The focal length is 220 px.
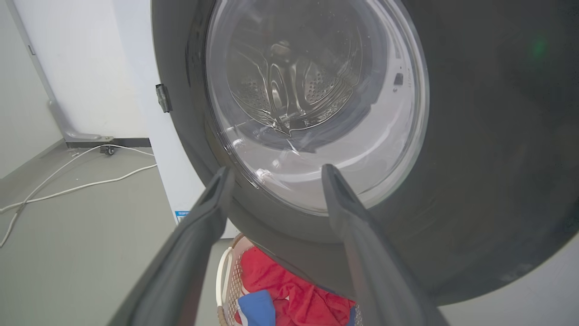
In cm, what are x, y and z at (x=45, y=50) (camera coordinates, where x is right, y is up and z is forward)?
(-97.4, 42.5, 84.1)

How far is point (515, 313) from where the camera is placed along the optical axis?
51.2 cm

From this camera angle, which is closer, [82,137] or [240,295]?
[240,295]

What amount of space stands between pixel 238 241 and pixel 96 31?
972mm

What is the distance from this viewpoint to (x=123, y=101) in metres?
0.977

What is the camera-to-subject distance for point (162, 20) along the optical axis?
32.0cm

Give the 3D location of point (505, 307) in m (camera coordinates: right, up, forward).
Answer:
(0.558, -0.387, 0.526)

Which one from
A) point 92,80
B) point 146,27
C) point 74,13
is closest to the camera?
point 146,27

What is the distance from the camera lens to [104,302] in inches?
20.04

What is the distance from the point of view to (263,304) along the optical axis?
407 millimetres

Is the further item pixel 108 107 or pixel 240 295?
pixel 108 107

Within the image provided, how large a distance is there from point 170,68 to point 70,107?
1.001m

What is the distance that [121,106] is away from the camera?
98.8 cm

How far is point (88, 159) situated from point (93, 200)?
34.0 cm

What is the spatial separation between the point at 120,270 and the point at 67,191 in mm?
498

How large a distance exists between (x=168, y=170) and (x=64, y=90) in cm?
88.4

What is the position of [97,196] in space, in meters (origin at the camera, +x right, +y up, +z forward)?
(-0.709, -0.151, 0.812)

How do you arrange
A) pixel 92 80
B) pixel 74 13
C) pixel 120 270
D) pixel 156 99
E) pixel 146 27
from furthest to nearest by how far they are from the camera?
pixel 92 80 → pixel 74 13 → pixel 120 270 → pixel 156 99 → pixel 146 27

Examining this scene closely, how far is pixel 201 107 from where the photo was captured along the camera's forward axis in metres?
0.401

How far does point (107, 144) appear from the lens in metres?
1.036

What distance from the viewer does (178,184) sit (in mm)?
522

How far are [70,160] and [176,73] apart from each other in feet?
3.447

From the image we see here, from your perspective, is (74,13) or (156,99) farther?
(74,13)
